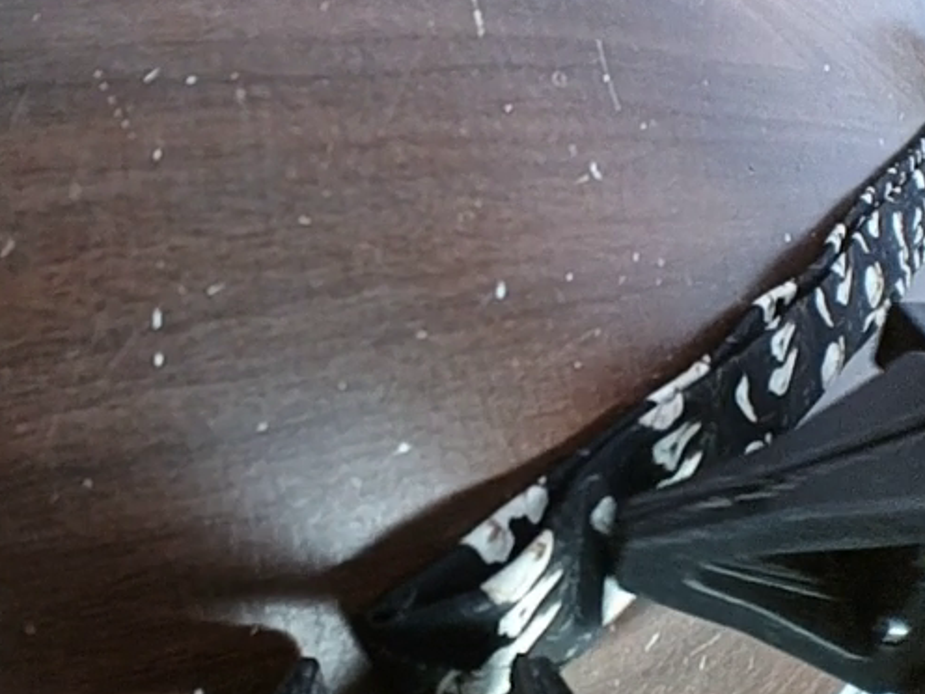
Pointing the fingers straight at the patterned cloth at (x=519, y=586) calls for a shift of 17 millimetres to the right and 7 millimetres up.
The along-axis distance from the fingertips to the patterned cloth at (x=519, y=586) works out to 15 millimetres.
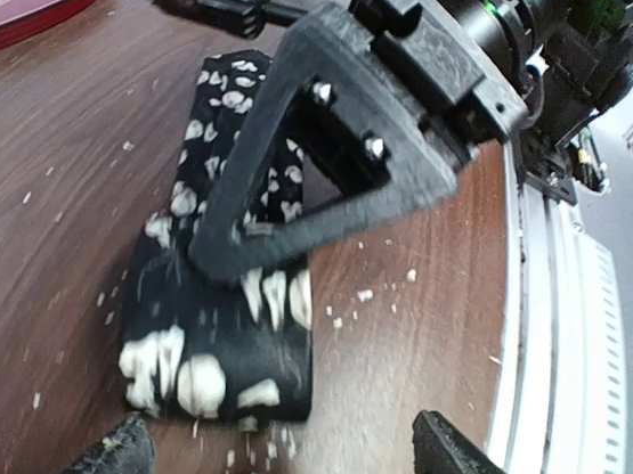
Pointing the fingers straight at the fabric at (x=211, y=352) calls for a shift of 23 millimetres to the left and 2 millimetres up.
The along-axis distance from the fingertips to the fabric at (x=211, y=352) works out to 30 millimetres.
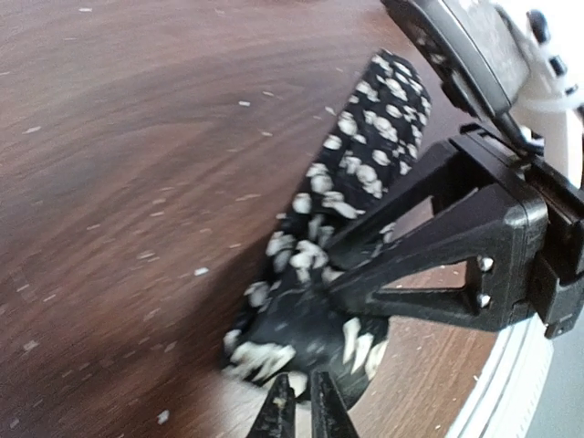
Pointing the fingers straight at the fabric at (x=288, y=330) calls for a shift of 6 millimetres to the left and 5 millimetres up.
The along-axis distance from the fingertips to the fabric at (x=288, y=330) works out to 21 millimetres.
